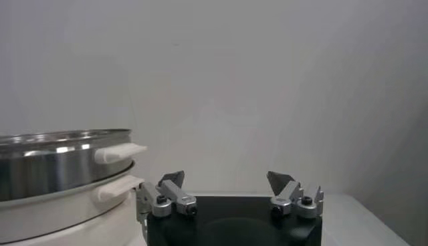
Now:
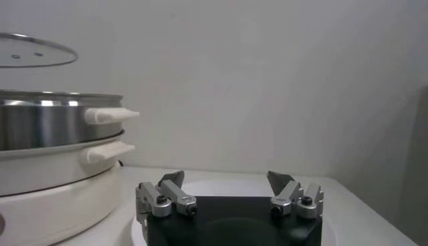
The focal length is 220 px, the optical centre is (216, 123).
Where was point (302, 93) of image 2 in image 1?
[308, 111]
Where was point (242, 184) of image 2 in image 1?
hidden
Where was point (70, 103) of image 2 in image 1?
[83, 146]
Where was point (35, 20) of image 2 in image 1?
[54, 60]
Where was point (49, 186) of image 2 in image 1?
[65, 226]
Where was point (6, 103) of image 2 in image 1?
[25, 154]
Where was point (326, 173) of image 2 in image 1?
[340, 191]
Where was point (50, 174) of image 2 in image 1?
[65, 215]
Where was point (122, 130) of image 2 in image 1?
[132, 163]
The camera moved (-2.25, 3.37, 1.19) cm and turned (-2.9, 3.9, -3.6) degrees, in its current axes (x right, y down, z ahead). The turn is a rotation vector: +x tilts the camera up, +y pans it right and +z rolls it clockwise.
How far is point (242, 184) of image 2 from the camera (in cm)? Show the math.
Match in image 1: hidden, so can't triangulate
Estimated depth: about 54.2 cm
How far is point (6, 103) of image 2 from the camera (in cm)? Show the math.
Match in image 1: (25, 154)
Lens distortion: small
Corrected for the turn = (25, 154) rotated by (2.9, -3.9, 3.6) degrees = (-3, 131)
Parallax in y = 131 - 103 = 28 px
Pixels from centre = 131 - 123 = 8 px
Depth = (focal length * move down - pixels from centre * move ahead) / parallax = (220 * 3.37 - 8 * 1.19) / 28 = (741.4 - 9.52) / 28 = 731.88 / 28 = 26.1 cm
